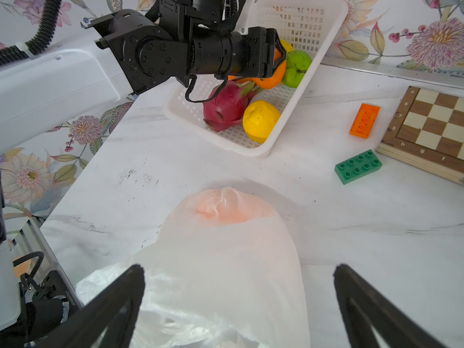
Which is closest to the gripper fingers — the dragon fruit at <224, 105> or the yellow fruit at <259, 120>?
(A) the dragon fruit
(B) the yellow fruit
(B)
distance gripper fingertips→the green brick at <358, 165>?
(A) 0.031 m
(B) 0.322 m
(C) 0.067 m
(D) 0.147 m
(B)
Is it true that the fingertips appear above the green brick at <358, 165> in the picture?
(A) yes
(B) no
(B)
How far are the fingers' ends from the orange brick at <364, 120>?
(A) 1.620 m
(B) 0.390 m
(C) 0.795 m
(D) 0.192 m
(B)
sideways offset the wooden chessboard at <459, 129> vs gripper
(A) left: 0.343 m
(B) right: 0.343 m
(B)
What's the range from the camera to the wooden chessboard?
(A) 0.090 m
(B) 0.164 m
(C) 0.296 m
(C)
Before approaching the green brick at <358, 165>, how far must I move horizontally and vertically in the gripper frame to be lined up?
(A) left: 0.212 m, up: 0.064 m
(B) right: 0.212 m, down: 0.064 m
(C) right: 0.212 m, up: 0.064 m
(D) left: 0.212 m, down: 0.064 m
(B)
